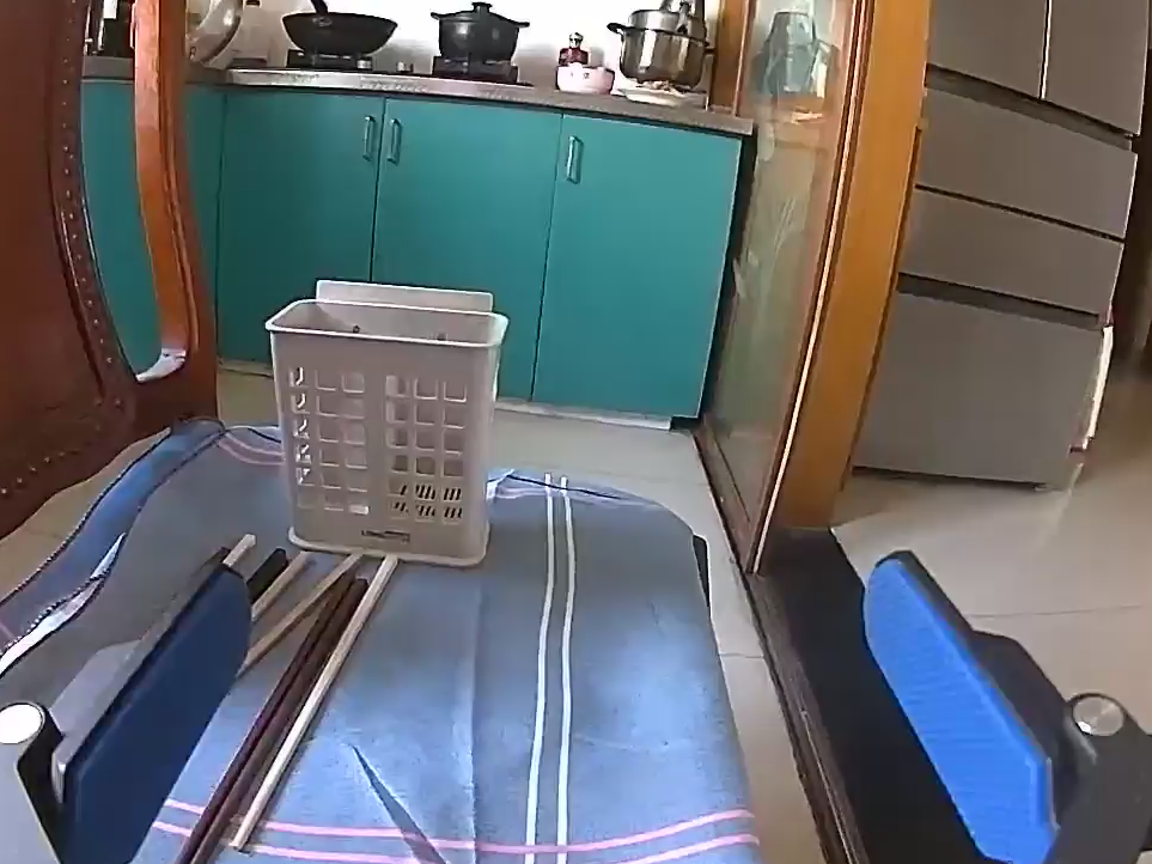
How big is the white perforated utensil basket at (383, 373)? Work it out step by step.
True size ≈ 17.8 cm
Edges: (366, 551), (390, 285)
Apparent size = √((390 - 366)² + (551 - 285)²) = 267 px
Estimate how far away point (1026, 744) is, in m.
0.062
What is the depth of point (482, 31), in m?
1.794
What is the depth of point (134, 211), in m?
1.305
